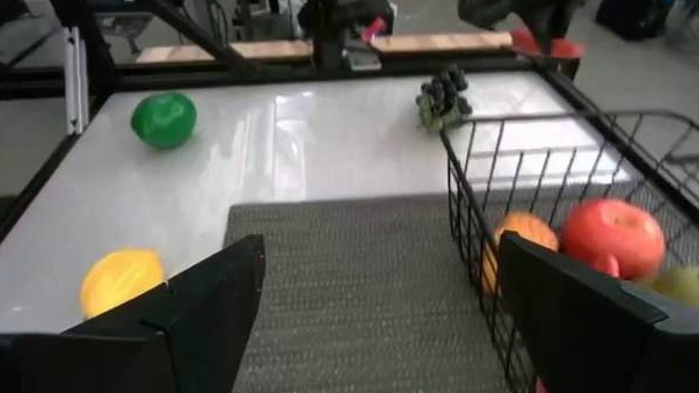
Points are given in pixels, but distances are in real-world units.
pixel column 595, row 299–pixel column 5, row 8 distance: 175.7 in
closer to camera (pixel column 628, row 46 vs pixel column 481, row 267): Pixel column 481, row 267
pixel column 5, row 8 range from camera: 120.5 in
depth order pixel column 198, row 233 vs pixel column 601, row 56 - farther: Pixel column 601, row 56
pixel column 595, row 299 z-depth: 2.7 in
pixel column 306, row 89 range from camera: 24.2 in
